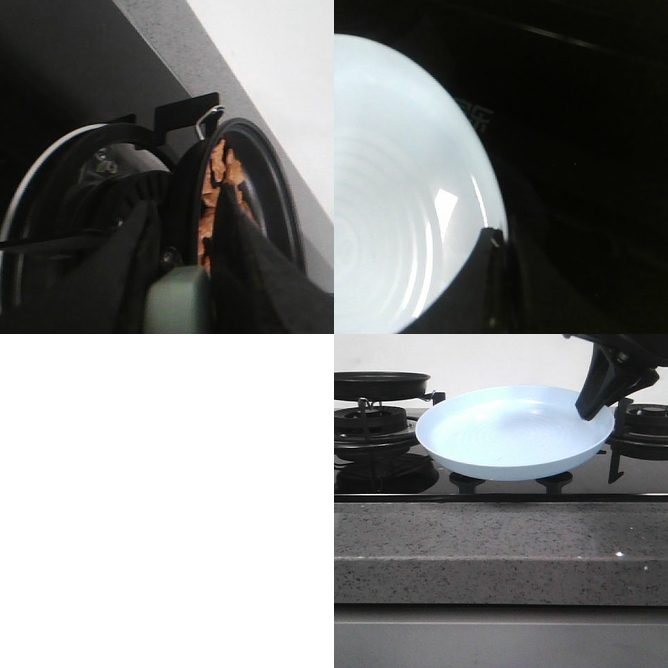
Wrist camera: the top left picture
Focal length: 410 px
Checking: how far is pixel (210, 8) from my camera right now? In mm, please. A rough figure will do. Spell it out.
=> four hundred five millimetres
camera to the grey-green pan handle at (180, 309) distance pls
In mm, please. A rough figure will do. Spell it out.
=> ninety-four millimetres
Could you estimate how far pixel (239, 77) is from the camera? In mm, please. A rough figure will do. Spell it out.
=> four hundred eighty-four millimetres
The grey-green pan handle at (180, 309) from pixel (265, 321), distance? In mm, please. A rough figure will do. Spell it out.
=> twenty-nine millimetres
Can you estimate how far pixel (270, 280) is from pixel (300, 258)? In mm, please. A rough figure will do. Spell it out.
=> two hundred sixty-six millimetres
Please report the distance between the lens and pixel (300, 258). In mm, please. A rough figure will do. Spell it out.
=> three hundred twenty-five millimetres
Is pixel (272, 96) more than 270 millimetres from where the picture was taken? Yes or no?
=> yes
Give me the range from the camera to pixel (265, 321). In mm, please. A rough figure will do. Spell it out.
=> sixty-nine millimetres
